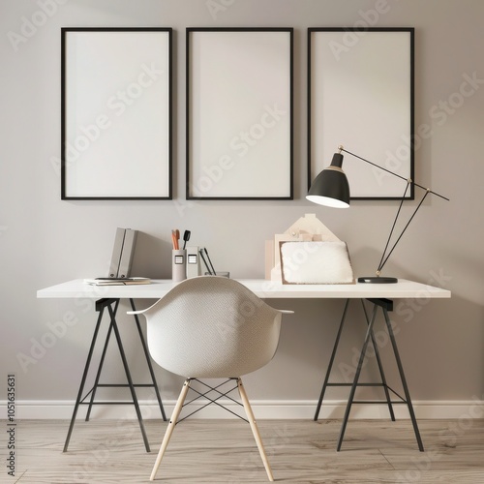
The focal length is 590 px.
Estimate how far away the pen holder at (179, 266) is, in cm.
270.5
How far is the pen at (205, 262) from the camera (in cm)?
276.3
